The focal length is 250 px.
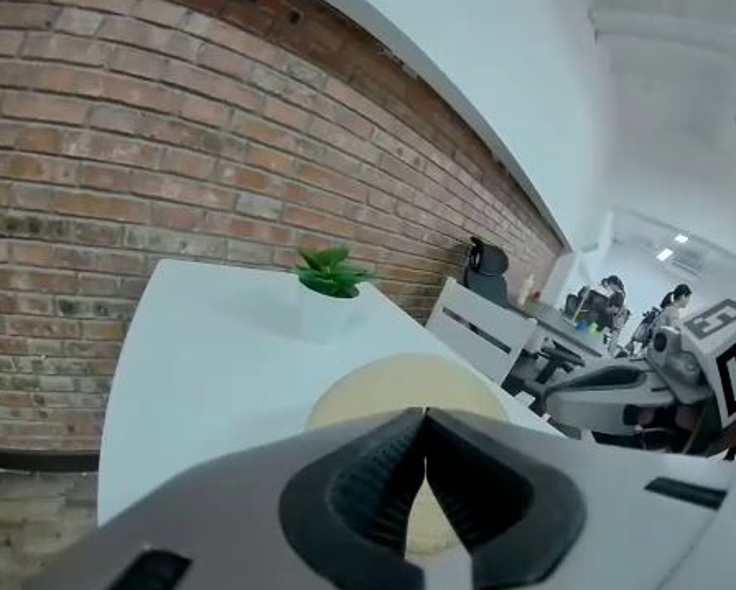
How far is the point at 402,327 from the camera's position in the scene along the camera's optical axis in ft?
2.02

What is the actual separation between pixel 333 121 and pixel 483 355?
87.7 centimetres

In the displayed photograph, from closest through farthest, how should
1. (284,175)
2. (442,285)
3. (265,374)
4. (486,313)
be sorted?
(265,374) < (284,175) < (486,313) < (442,285)

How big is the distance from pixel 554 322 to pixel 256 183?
5.830 ft

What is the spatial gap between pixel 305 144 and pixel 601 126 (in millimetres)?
2491

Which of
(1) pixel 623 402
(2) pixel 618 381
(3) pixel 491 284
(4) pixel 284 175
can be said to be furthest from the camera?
(3) pixel 491 284

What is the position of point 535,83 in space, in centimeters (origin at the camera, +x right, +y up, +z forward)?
(69.3, 95.0, 72.1)

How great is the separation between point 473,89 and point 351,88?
0.39 meters

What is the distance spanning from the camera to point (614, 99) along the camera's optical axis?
125.5 centimetres

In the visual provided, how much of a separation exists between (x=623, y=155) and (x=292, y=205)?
3.41 m

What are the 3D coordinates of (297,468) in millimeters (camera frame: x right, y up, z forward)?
(-23, -53, 69)

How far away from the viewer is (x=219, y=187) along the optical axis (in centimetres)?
54.0

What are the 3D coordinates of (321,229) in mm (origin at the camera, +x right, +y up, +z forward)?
(-140, 192, 734)

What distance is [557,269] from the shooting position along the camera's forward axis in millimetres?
2271

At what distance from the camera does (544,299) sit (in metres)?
2.34

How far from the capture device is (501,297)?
1146 mm

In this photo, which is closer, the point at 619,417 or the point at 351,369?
the point at 619,417

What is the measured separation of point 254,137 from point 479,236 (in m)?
1.11

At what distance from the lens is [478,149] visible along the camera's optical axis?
91.2 centimetres

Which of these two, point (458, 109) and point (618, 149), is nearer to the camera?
point (458, 109)

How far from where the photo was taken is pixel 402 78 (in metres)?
0.61

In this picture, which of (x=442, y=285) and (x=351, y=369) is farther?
(x=442, y=285)

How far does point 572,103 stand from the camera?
930mm
